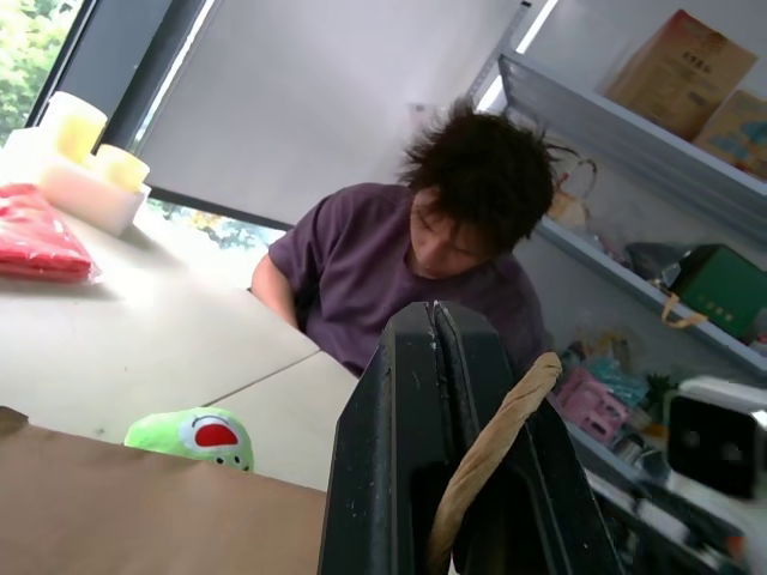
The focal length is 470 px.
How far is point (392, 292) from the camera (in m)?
0.876
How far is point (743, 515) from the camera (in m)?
0.192
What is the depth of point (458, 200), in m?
0.666
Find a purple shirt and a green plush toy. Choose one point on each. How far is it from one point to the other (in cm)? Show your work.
Purple shirt: pixel (344, 252), depth ~ 91.0 cm
Green plush toy: pixel (209, 434), depth ~ 30.6 cm
Offset in the image plane ~ 16.9 cm
Depth offset = 91.0 - 30.6 = 60.4 cm
Total distance = sqrt(offset in the image plane**2 + depth offset**2) = sqrt(16.9**2 + 60.4**2) = 62.7 cm
